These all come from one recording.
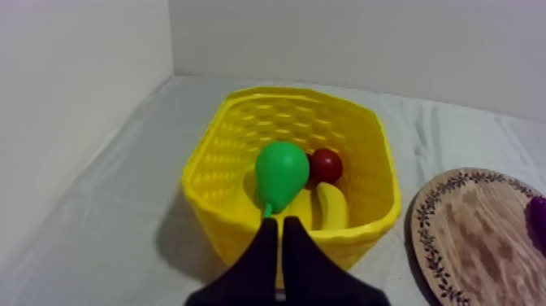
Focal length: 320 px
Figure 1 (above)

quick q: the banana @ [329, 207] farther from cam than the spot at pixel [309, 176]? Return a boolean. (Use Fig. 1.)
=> False
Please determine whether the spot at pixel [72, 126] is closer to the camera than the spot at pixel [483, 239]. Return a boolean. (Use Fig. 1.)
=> False
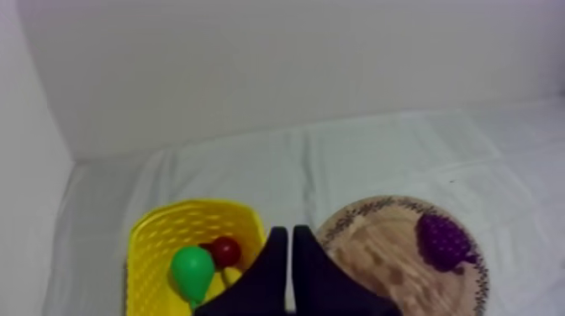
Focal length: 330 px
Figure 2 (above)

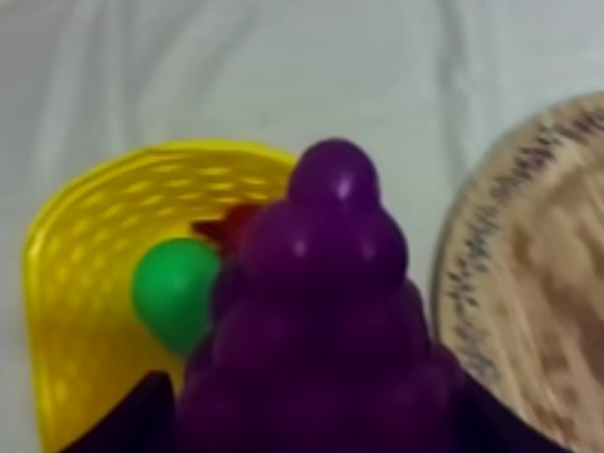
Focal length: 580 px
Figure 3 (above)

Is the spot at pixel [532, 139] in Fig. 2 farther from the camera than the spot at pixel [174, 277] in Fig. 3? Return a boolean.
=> True
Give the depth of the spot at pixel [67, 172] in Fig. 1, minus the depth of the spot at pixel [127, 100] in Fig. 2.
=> -0.241 m
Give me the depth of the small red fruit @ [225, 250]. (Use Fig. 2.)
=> About 0.483 m
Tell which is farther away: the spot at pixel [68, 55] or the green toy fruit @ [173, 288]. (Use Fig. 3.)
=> The spot at pixel [68, 55]
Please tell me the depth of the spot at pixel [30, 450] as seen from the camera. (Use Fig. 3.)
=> About 0.416 m
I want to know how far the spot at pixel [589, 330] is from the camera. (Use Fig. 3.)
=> About 0.380 m
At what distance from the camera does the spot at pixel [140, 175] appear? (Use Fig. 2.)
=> About 0.663 m
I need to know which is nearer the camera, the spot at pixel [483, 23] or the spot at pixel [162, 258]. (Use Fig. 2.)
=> The spot at pixel [162, 258]
